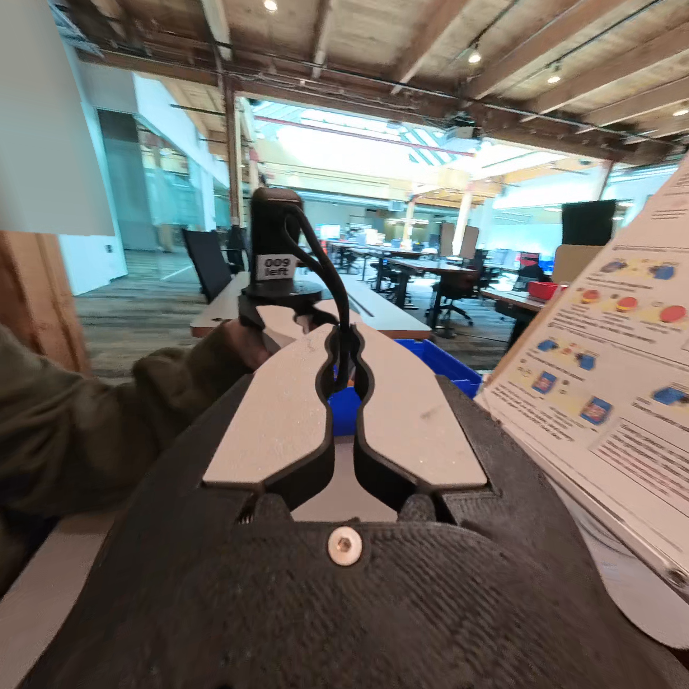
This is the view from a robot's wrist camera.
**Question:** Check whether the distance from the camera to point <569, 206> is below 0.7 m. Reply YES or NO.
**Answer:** NO

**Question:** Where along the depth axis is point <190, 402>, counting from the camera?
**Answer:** Point <190, 402> sits about 0.31 m away.

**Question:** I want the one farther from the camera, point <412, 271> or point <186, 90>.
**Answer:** Point <186, 90> is further away.

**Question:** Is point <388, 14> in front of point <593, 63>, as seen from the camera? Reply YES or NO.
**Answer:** YES

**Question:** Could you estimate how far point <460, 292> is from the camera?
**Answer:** Approximately 3.72 m.

